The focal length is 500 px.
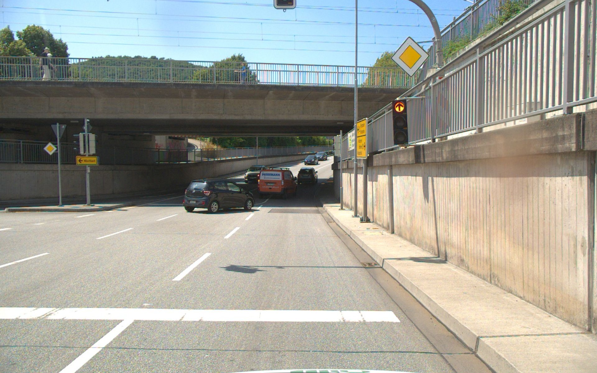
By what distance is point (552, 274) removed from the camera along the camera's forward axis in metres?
5.39

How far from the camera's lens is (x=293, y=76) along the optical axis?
96.0 ft

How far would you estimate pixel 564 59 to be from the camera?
5.24m

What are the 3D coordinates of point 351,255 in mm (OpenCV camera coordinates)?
(1035, 1469, 10822)

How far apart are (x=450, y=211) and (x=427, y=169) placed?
1574mm

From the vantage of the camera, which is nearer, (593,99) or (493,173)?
(593,99)

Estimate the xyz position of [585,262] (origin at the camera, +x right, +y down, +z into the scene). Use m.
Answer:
(2.69, 0.72, 4.79)

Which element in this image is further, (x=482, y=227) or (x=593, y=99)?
(x=482, y=227)

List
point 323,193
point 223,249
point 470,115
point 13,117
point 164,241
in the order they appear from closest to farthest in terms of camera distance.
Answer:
point 470,115, point 223,249, point 164,241, point 13,117, point 323,193

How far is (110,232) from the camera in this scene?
1425 cm

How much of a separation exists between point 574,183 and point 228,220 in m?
15.0

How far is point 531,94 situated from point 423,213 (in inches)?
196

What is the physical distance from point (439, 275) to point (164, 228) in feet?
34.3

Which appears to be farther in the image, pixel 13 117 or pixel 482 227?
pixel 13 117

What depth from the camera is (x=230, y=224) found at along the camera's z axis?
17597 millimetres

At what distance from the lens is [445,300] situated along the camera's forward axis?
6.01m

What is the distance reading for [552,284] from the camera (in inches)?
213

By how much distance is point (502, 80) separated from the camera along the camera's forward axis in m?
6.80

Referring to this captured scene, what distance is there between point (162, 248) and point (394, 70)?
6.35 metres

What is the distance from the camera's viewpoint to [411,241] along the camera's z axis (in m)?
11.8

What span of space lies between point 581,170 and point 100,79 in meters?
26.8

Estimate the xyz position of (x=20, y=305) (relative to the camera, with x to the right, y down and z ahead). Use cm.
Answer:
(-343, 140, 608)

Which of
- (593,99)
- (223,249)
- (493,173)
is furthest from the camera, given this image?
(223,249)
